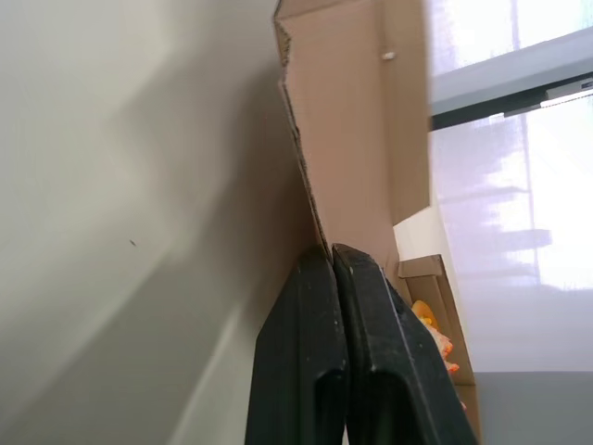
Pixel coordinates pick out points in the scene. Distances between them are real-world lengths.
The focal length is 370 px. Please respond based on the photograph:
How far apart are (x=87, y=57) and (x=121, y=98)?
1.0cm

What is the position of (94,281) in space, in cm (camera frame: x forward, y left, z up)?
(7.2, 4.1, -1.2)

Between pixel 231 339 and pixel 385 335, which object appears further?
pixel 231 339

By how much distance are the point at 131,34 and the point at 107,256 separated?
0.06 metres

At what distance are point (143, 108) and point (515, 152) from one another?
3.080ft

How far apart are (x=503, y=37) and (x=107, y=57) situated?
875mm

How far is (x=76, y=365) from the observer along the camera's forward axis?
0.221ft

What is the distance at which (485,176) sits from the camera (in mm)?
881

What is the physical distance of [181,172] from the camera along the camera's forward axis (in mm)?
95

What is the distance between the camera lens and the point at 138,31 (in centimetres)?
9.1

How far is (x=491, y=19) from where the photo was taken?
73.2cm

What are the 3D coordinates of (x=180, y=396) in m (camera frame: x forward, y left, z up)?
(0.083, 0.027, -0.040)

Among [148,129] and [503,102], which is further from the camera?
[503,102]

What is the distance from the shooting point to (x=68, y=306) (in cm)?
6.7

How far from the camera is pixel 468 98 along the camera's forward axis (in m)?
0.81

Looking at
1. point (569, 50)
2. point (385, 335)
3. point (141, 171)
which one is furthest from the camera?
point (569, 50)

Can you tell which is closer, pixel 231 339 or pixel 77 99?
pixel 77 99

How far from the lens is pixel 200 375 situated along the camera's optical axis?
90mm

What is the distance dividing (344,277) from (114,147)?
57mm

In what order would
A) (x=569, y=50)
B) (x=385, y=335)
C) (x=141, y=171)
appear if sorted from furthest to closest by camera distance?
1. (x=569, y=50)
2. (x=141, y=171)
3. (x=385, y=335)

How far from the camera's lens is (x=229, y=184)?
0.11 metres

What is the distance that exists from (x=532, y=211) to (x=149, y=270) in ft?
3.31

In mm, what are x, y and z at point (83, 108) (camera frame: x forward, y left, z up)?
(75, 45, 23)
